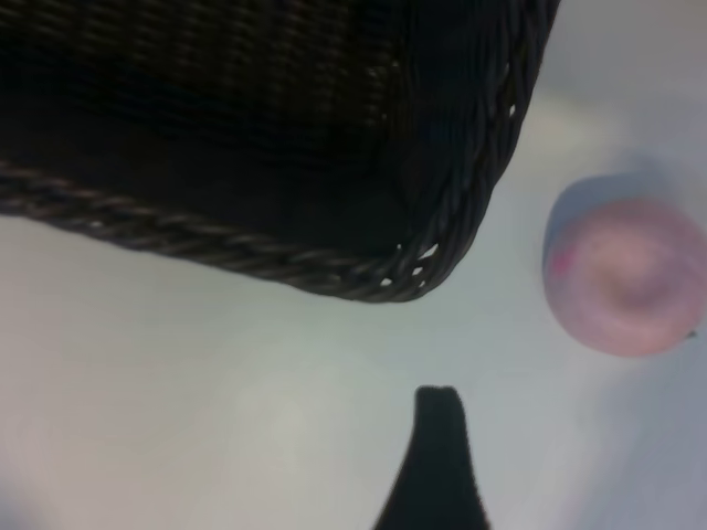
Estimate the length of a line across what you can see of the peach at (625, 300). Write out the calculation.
Actual size ≈ 5.5 cm
Endpoints: (625, 200), (625, 356)
Apparent size = 356 − 200 = 156 px
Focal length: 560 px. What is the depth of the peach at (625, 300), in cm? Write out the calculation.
Distance = focal length × actual size / apparent size = 560 × 5.5 / 156 = 19.7 cm
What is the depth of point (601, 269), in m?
0.193
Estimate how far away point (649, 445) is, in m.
0.216
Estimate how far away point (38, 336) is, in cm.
22.3
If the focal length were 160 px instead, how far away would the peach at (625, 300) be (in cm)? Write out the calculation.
Distance = focal length × actual size / apparent size = 160 × 5.5 / 156 = 5.6 cm
